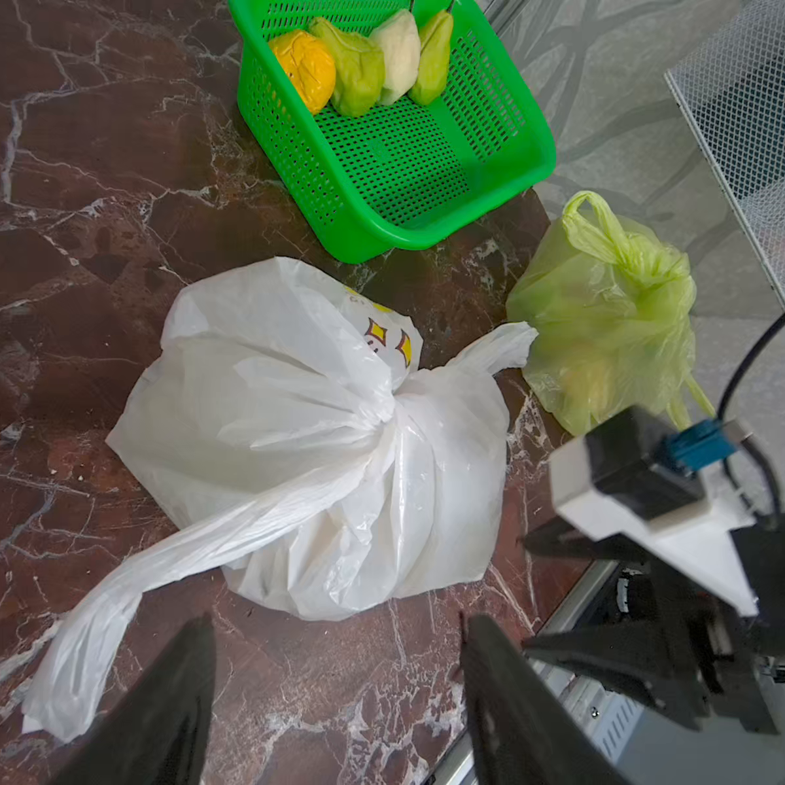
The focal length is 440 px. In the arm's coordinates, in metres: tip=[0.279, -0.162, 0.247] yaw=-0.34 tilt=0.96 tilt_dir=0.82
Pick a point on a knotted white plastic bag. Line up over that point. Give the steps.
Knotted white plastic bag: pixel (313, 441)
Going straight down, the gripper lands at: (159, 601)
Offset right in the picture ≈ 0.040 m
Offset up in the picture ≈ 0.072 m
Picture right, in the arm's axes = (cos(yaw), sin(yaw)) = (cos(-0.34), sin(-0.34)) = (0.943, -0.333)
Picture up, in the arm's axes = (-sin(yaw), cos(yaw)) = (0.333, 0.943)
Move = offset right × picture right + offset up × picture up = 0.040 × (0.943, -0.333) + 0.072 × (0.333, 0.943) = (0.062, 0.055) m
Target = tip + move = (0.279, -0.162) + (0.062, 0.055) = (0.341, -0.107) m
Length of the move = √(0.062² + 0.055²) = 0.083 m
Lined up before moving (within 0.02 m)? 0.083 ≥ 0.02, so no
